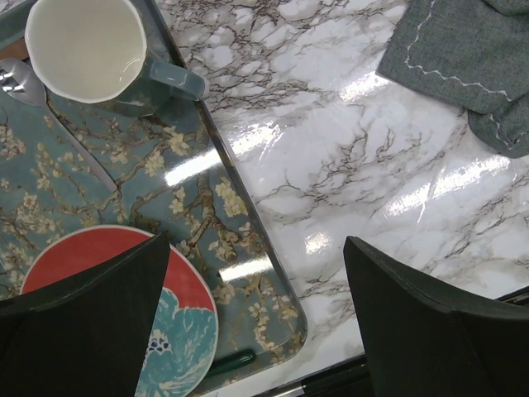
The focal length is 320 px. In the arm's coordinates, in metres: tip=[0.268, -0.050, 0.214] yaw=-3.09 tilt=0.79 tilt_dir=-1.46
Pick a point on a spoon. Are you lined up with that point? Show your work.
Spoon: pixel (21, 82)
Where the gripper would land if it went straight down: (272, 203)
Offset right in the image ≈ -0.247 m
Offset up in the image ≈ 0.123 m
Image right, in the arm's axes = (cos(yaw), sin(yaw)) = (cos(-3.09), sin(-3.09)) = (-0.999, -0.052)
Image up, in the arm's axes = (-sin(yaw), cos(yaw)) = (0.052, -0.999)
Move = offset right * image right + offset up * image up = -0.247 * (-0.999, -0.052) + 0.123 * (0.052, -0.999) = (0.253, -0.110) m
Target = tip + move = (0.268, -0.050) + (0.253, -0.110) = (0.521, -0.160) m
Length of the move = sqrt(0.253^2 + (-0.110)^2) = 0.276 m
Lined up (within 0.02 m)? 0.276 >= 0.02, so no
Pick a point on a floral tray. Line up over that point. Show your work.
Floral tray: pixel (264, 272)
Where the gripper would land if it went straight down: (272, 203)
Offset right in the image ≈ -0.008 m
Offset up in the image ≈ -0.077 m
Image right, in the arm's axes = (cos(yaw), sin(yaw)) = (cos(-3.09), sin(-3.09)) = (-0.999, -0.052)
Image up, in the arm's axes = (-sin(yaw), cos(yaw)) = (0.052, -0.999)
Move = offset right * image right + offset up * image up = -0.008 * (-0.999, -0.052) + (-0.077) * (0.052, -0.999) = (0.004, 0.077) m
Target = tip + move = (0.268, -0.050) + (0.004, 0.077) = (0.272, 0.027) m
Length of the move = sqrt(0.004^2 + 0.077^2) = 0.077 m
Already lined up (within 0.02 m)? 0.077 >= 0.02, so no
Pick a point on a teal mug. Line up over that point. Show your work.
Teal mug: pixel (91, 50)
Where the gripper would land if it went straight down: (272, 203)
Offset right in the image ≈ -0.138 m
Offset up in the image ≈ 0.130 m
Image right, in the arm's axes = (cos(yaw), sin(yaw)) = (cos(-3.09), sin(-3.09)) = (-0.999, -0.052)
Image up, in the arm's axes = (-sin(yaw), cos(yaw)) = (0.052, -0.999)
Move = offset right * image right + offset up * image up = -0.138 * (-0.999, -0.052) + 0.130 * (0.052, -0.999) = (0.145, -0.123) m
Target = tip + move = (0.268, -0.050) + (0.145, -0.123) = (0.413, -0.173) m
Length of the move = sqrt(0.145^2 + (-0.123)^2) = 0.190 m
Already lined up (within 0.02 m)? 0.190 >= 0.02, so no
